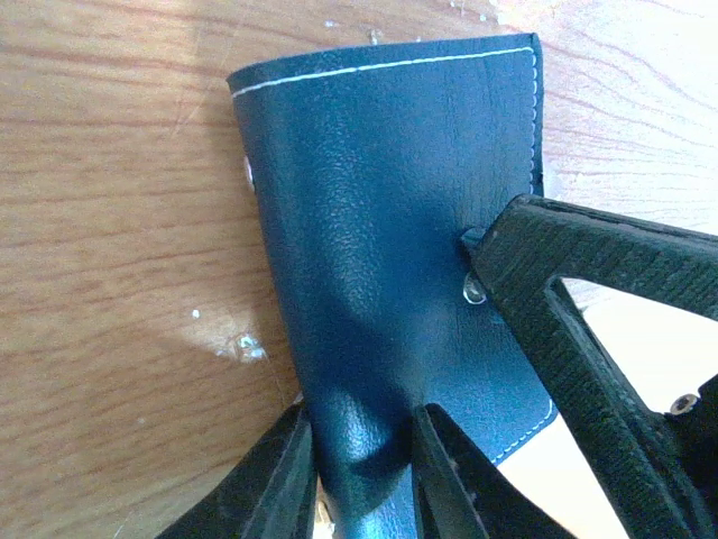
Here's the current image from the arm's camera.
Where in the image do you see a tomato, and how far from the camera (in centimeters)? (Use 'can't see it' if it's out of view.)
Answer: can't see it
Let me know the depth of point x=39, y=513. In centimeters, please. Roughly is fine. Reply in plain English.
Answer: The camera sees point x=39, y=513 at a depth of 7 cm.
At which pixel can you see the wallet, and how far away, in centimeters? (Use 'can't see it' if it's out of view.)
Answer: x=393, y=202, 8 cm
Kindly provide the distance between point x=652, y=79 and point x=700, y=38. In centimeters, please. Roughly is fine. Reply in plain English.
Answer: Point x=652, y=79 and point x=700, y=38 are 5 cm apart.
